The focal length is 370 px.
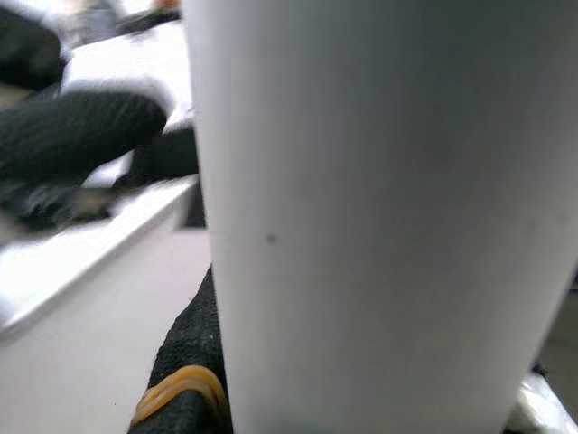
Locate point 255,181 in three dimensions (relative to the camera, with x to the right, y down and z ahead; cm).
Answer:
(-0.5, -0.4, 5.0)

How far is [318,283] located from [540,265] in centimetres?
3.1

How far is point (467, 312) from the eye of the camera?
0.165 feet

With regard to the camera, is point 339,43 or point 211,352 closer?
point 339,43

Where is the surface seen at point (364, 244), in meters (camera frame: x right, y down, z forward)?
(0.010, 0.004, 0.048)

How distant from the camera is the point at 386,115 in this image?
41mm

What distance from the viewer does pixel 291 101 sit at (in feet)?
0.14

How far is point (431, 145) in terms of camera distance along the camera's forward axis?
0.04m

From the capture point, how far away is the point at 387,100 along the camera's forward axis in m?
0.04

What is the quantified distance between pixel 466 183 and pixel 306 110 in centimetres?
2.1

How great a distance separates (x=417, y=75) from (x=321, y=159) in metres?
0.01

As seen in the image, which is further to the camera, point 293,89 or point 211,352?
point 211,352

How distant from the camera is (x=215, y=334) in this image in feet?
0.22

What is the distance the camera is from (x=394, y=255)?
0.156ft

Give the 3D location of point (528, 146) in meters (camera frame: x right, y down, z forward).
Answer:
(0.028, -0.008, 0.042)

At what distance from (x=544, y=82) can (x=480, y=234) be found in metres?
0.02

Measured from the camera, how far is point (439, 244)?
46 millimetres

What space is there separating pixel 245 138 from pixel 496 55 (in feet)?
0.10

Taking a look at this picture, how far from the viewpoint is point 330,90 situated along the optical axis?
0.136 ft
